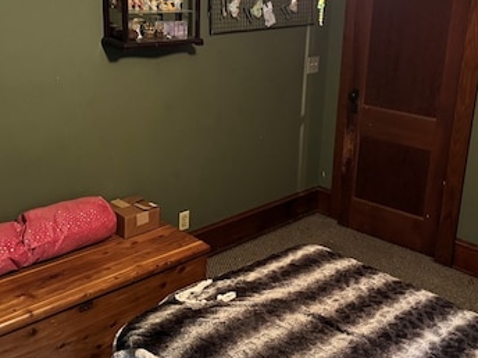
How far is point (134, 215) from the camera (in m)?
3.119
